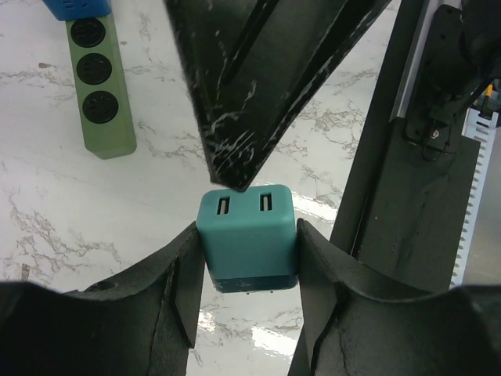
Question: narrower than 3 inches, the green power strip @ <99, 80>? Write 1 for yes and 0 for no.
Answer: 1

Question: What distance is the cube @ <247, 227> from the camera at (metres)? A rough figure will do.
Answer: The depth is 0.12 metres.

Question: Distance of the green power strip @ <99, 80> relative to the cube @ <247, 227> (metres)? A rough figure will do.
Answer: 0.30 metres or so.

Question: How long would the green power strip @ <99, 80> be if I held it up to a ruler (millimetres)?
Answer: 157 millimetres end to end.

